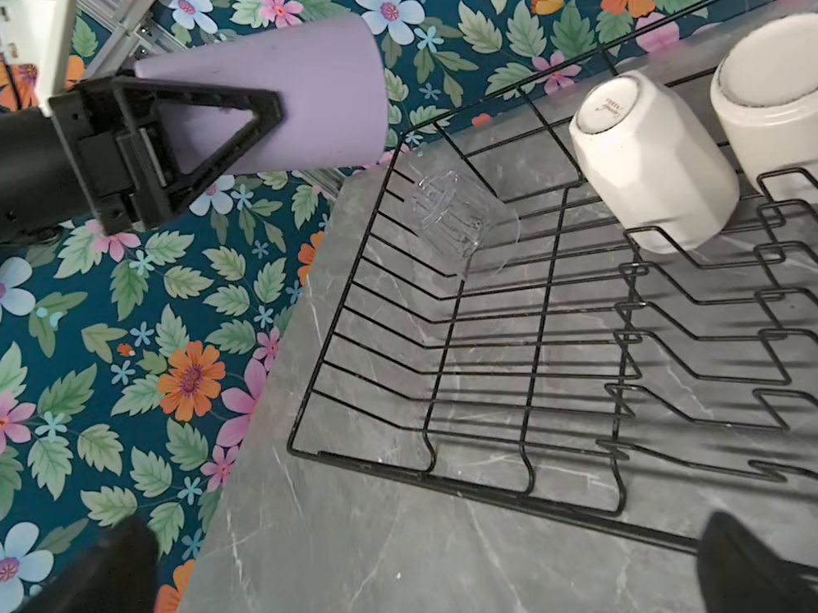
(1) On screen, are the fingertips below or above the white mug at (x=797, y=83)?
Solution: below
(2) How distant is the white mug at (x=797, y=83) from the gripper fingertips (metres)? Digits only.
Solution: 0.331
